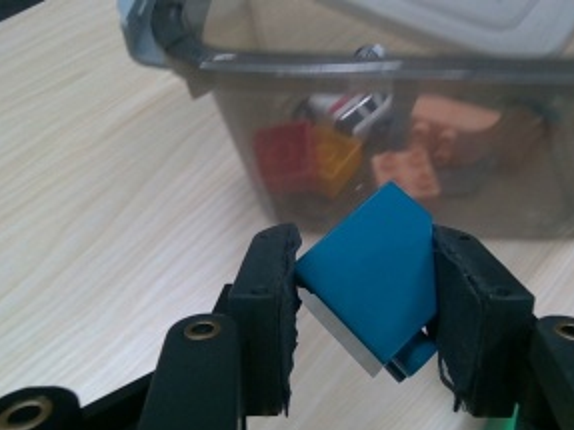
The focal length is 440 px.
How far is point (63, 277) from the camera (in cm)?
24.3
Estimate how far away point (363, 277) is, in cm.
10.3
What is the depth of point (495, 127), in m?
0.159
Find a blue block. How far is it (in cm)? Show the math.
Pixel: (367, 269)
Endpoints: (340, 224), (432, 316)
Span in pixels = sqrt((432 - 340)**2 + (316 - 224)**2) = 130 px
Actual span ~ 3.2 cm
Distance from the camera = focal length * actual span / span in pixels = 440 * 3.2 / 130 = 10.8 cm
